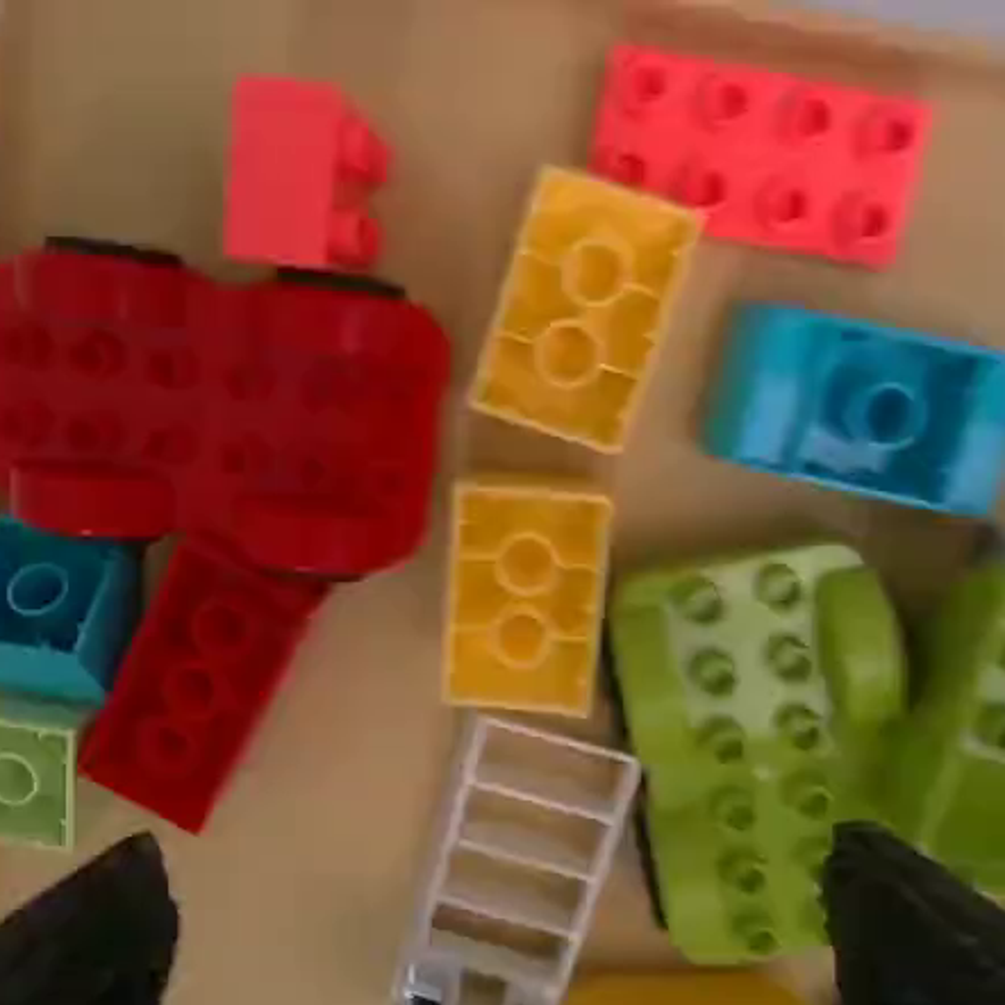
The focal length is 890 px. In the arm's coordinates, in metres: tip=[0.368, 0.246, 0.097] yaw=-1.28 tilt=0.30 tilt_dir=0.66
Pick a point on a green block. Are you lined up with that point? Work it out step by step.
Green block: pixel (758, 665)
Where the gripper would land: (551, 638)
Error right in the image ≈ 0.044 m
Error up in the image ≈ -0.006 m
Image right, in the arm's axes = (cos(yaw), sin(yaw)) = (cos(-1.28), sin(-1.28)) = (0.287, -0.958)
Image up, in the arm's axes = (-sin(yaw), cos(yaw)) = (0.958, 0.287)
Move = error right · image right + error up · image up = 0.044 · (0.287, -0.958) + (-0.006) · (0.958, 0.287) = (0.007, -0.044) m
New position = tip + move = (0.368, 0.246) + (0.007, -0.044) = (0.375, 0.202) m
Length of the move = √(0.007² + (-0.044)²) = 0.045 m
Lined up (within 0.02 m)? 0.045 ≥ 0.02, so no
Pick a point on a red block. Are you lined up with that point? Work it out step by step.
Red block: pixel (799, 164)
Where the gripper would land: (551, 638)
Error right in the image ≈ 0.050 m
Error up in the image ≈ 0.096 m
Image right, in the arm's axes = (cos(yaw), sin(yaw)) = (cos(-1.28), sin(-1.28)) = (0.287, -0.958)
Image up, in the arm's axes = (-sin(yaw), cos(yaw)) = (0.958, 0.287)
Move = error right · image right + error up · image up = 0.050 · (0.287, -0.958) + 0.096 · (0.958, 0.287) = (0.106, -0.020) m
New position = tip + move = (0.368, 0.246) + (0.106, -0.020) = (0.474, 0.226) m
Length of the move = √(0.106² + (-0.020)²) = 0.108 m
Lined up (within 0.02 m)? 0.108 ≥ 0.02, so no
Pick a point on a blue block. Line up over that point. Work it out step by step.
Blue block: pixel (858, 408)
Where the gripper would land: (551, 638)
Error right in the image ≈ 0.061 m
Error up in the image ≈ 0.047 m
Image right, in the arm's axes = (cos(yaw), sin(yaw)) = (cos(-1.28), sin(-1.28)) = (0.287, -0.958)
Image up, in the arm's axes = (-sin(yaw), cos(yaw)) = (0.958, 0.287)
Move = error right · image right + error up · image up = 0.061 · (0.287, -0.958) + 0.047 · (0.958, 0.287) = (0.063, -0.045) m
New position = tip + move = (0.368, 0.246) + (0.063, -0.045) = (0.431, 0.201) m
Length of the move = √(0.063² + (-0.045)²) = 0.077 m
Lined up before moving (within 0.02 m)? 0.077 ≥ 0.02, so no
